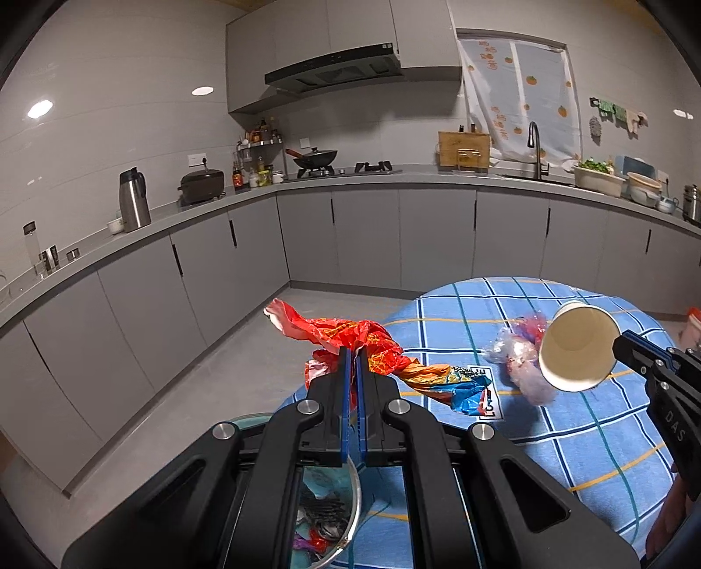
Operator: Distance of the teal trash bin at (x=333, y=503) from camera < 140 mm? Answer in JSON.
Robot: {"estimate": false}
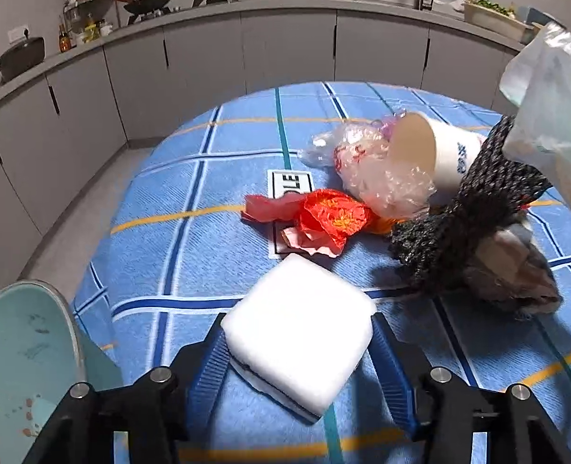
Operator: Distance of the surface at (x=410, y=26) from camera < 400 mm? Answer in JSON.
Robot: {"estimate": false}
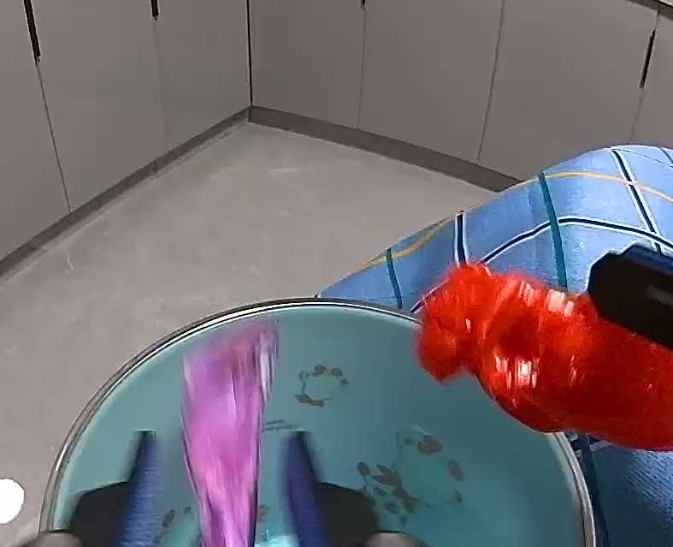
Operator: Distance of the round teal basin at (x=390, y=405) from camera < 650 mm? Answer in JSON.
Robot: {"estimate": true}
